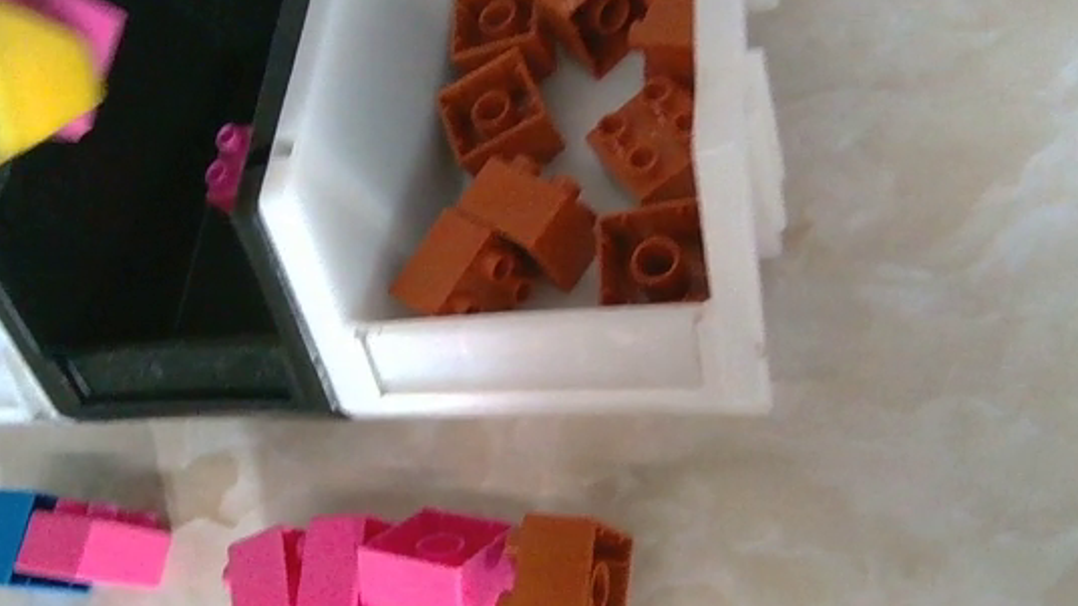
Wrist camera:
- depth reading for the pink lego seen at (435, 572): 0.197 m
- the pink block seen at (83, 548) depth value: 0.249 m
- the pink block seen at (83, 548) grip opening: 0.020 m
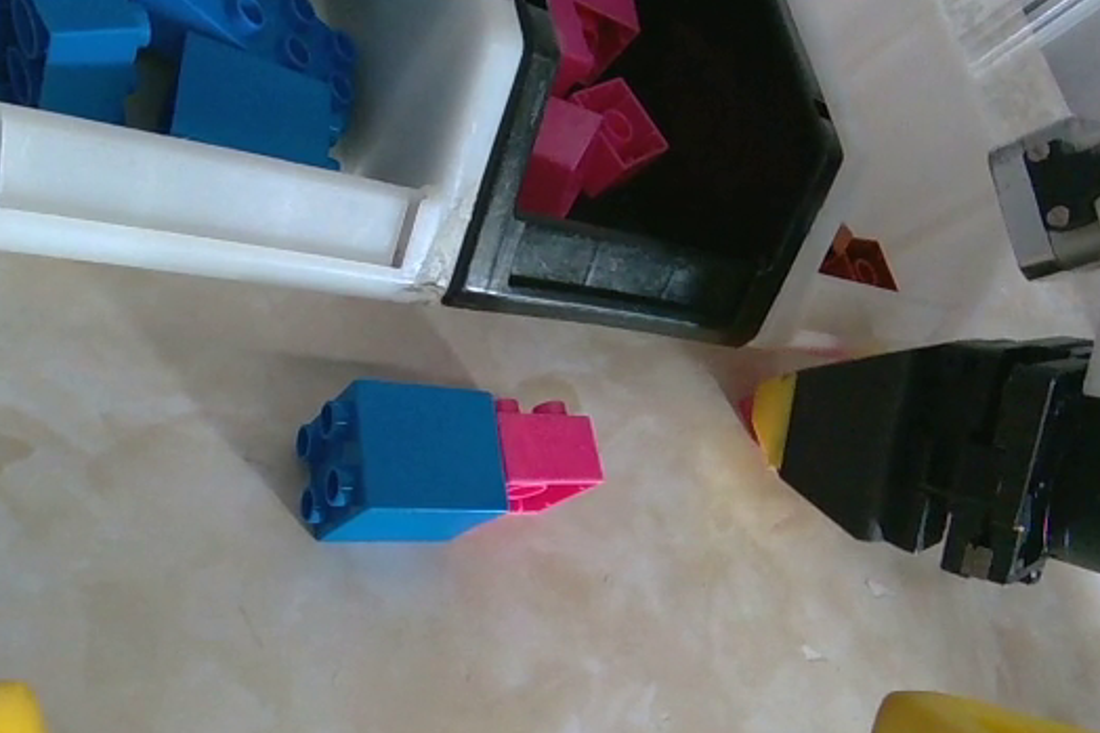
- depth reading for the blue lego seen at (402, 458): 0.191 m
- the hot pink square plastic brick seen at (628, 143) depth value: 0.296 m
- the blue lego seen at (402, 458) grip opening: 0.048 m
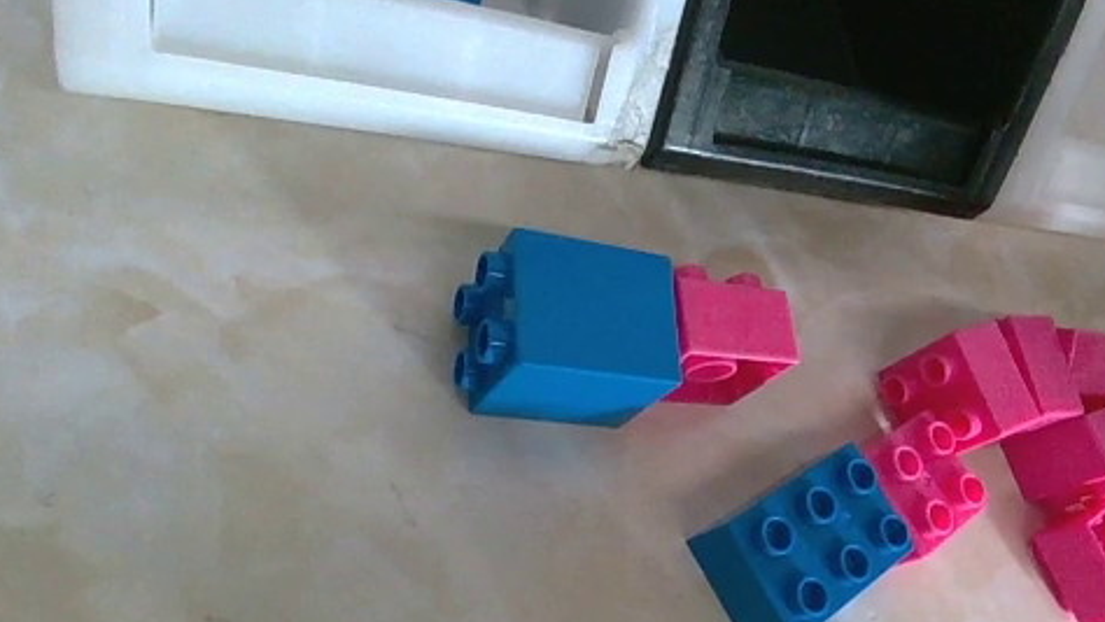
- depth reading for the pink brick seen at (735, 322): 0.213 m
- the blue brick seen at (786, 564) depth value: 0.213 m
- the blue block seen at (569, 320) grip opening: 0.050 m
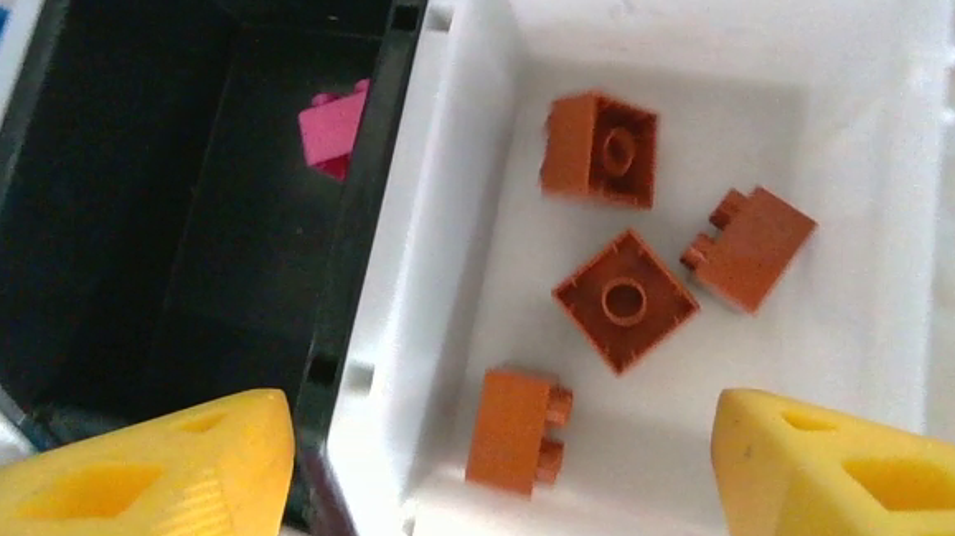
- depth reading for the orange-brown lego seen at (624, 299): 0.196 m
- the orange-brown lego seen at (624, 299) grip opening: 0.031 m
